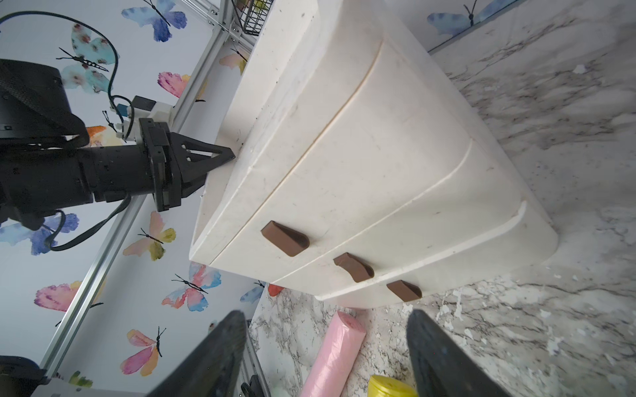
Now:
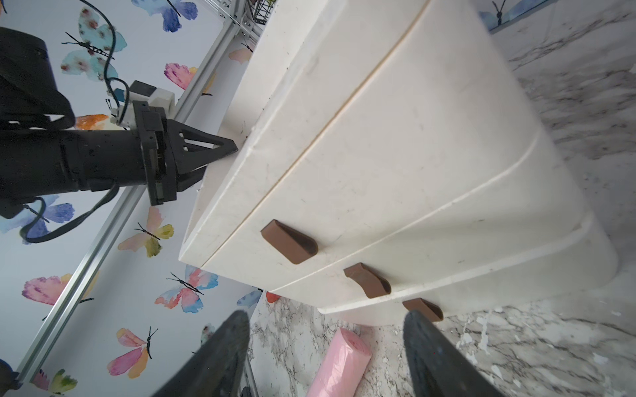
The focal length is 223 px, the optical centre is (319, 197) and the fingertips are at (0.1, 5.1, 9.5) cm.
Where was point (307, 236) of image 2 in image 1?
[300, 232]
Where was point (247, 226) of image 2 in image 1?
[249, 227]
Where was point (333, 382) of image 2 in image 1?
[333, 358]
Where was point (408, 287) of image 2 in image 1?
[390, 272]
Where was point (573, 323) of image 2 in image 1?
[526, 287]
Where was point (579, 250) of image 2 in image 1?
[518, 232]
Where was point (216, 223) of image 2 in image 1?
[223, 226]
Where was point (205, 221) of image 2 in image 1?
[214, 225]
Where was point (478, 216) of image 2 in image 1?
[435, 209]
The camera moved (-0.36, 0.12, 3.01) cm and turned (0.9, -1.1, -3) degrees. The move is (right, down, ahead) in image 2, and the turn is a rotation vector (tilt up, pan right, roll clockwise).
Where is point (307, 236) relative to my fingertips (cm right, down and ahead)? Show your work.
Same point in image 1: (300, 232)
Lens distortion: small
With the camera's turn undone = (300, 232) rotated by (-0.9, 1.1, 3) degrees = (302, 235)
Shift in x = 302 - 307 = -5 px, too small to triangulate
Estimated depth ~ 14.9 cm
Right of the camera ~ -0.8 cm
Down from the camera ~ 2.4 cm
Offset = (right, down, depth) - fingertips = (-0.8, 2.4, 14.9) - (0.1, 5.1, 9.5) = (-0.9, -2.7, 5.4) cm
Would closing now pinch that exact spot? no
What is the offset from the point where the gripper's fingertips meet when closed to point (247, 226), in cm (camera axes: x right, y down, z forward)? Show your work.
Same point in image 1: (249, 227)
Lens distortion: small
With the camera's turn undone = (249, 227) rotated by (-0.9, 1.1, 3) degrees = (252, 227)
Shift in x = 252 - 247 = 5 px, too small to triangulate
Estimated depth ~ 14.8 cm
Right of the camera = (x - centre x) * depth / focal length = (247 - 319) * 14.8 / 223 = -4.8 cm
Down from the camera = (y - centre y) * depth / focal length = (226 - 197) * 14.8 / 223 = 1.9 cm
Offset = (right, down, depth) - fingertips = (-4.8, 1.9, 14.8) - (0.1, 5.1, 9.5) = (-4.9, -3.2, 5.3) cm
Would closing now pinch that exact spot? no
